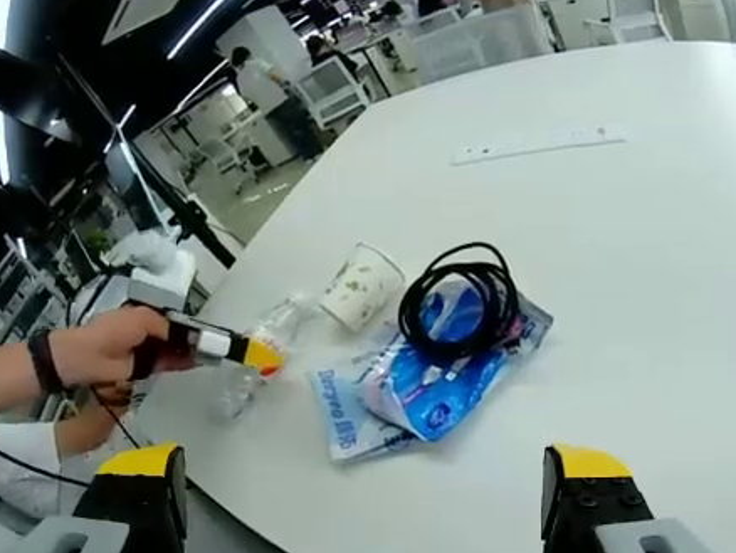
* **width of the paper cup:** 5.8 centimeters
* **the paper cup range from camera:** 36.3 centimeters
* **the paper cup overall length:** 8.3 centimeters
